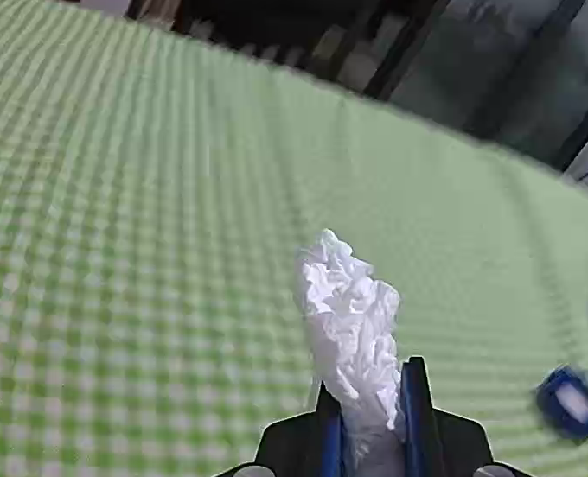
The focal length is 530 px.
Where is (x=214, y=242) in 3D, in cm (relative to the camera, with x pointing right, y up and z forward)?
(-4.6, -0.2, 30.0)

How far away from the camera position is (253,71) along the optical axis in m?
0.527

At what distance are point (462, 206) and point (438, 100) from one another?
1.924 m

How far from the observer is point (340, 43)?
103.8cm

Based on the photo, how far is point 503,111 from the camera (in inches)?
92.29

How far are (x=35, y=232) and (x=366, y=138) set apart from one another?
35.1 centimetres

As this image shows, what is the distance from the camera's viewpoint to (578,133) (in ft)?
8.193

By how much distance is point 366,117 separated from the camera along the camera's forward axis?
0.566 metres

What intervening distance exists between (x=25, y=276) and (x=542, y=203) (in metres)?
0.596

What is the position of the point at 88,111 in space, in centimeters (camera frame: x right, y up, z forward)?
(-14.5, 8.7, 34.5)

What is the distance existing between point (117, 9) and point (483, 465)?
1.887 metres

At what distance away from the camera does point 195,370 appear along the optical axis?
0.754 feet

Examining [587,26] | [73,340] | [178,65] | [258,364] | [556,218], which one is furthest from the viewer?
[587,26]

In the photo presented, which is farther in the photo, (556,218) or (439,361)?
(556,218)

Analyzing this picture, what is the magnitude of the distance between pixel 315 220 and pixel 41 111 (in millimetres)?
203

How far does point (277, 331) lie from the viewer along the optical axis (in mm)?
269

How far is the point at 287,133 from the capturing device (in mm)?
451

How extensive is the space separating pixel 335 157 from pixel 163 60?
7.16 inches

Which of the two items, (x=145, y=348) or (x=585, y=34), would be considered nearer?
(x=145, y=348)

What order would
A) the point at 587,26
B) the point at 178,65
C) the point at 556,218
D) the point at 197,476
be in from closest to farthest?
the point at 197,476 → the point at 178,65 → the point at 556,218 → the point at 587,26

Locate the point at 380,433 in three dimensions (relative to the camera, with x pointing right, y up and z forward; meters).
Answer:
(0.017, -0.039, 0.100)

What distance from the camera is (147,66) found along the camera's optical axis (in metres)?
0.435

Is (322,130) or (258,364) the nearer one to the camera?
(258,364)
